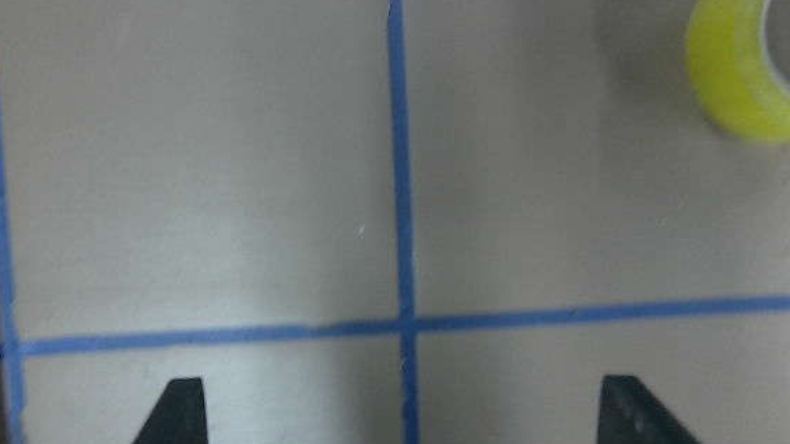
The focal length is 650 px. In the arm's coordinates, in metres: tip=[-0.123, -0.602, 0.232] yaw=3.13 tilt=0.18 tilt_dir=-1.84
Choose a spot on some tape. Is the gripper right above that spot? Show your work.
Tape: pixel (738, 84)
Going straight down, the gripper lands at: (365, 289)
Offset right in the picture ~ 0.198 m
Offset up in the picture ~ 0.111 m
Picture right, in the arm's axes = (cos(yaw), sin(yaw)) = (cos(3.13), sin(3.13)) = (-1.000, 0.012)
Picture up, in the arm's axes = (-sin(yaw), cos(yaw)) = (-0.012, -1.000)
Move = offset right * picture right + offset up * picture up = 0.198 * (-1.000, 0.012) + 0.111 * (-0.012, -1.000) = (-0.199, -0.109) m
Goal = tip + move = (-0.123, -0.602) + (-0.199, -0.109) = (-0.322, -0.711) m
Length of the move = sqrt((-0.199)**2 + (-0.109)**2) = 0.227 m
Lined up (within 0.02 m)? 0.227 >= 0.02, so no
